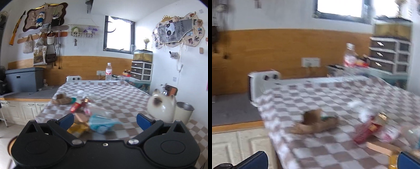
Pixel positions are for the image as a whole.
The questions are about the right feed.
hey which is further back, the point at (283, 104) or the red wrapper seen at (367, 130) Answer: the point at (283, 104)
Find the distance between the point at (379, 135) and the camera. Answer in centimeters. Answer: 44 cm
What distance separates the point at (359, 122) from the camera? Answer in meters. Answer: 0.55 m
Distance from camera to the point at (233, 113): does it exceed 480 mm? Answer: yes
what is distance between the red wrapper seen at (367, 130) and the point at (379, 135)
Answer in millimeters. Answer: 49 mm
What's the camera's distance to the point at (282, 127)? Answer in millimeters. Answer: 509 mm
